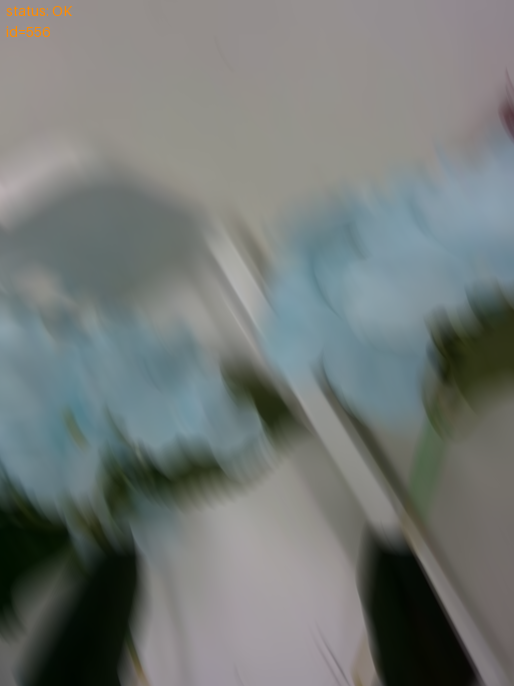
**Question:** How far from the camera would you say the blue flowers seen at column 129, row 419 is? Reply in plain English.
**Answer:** Estimated at 154 millimeters.

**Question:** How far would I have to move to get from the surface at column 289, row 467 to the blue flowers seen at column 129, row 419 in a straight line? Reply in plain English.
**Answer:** ~111 millimeters

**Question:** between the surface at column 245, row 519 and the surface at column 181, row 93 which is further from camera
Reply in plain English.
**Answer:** I'd go with the surface at column 181, row 93.

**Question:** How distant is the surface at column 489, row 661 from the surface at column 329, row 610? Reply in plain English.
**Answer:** My estimate is 87 millimeters.

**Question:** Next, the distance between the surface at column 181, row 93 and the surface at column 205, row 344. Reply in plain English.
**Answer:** They're about 166 millimeters apart.

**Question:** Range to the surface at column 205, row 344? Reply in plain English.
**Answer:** The camera is 246 millimeters from the surface at column 205, row 344.

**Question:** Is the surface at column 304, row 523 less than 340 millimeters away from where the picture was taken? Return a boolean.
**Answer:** True

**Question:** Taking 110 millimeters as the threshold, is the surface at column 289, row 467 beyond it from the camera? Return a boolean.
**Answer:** True

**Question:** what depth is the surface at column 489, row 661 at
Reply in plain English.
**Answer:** The depth is 218 millimeters.

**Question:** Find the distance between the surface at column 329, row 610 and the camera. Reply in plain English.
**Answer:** About 223 millimeters.

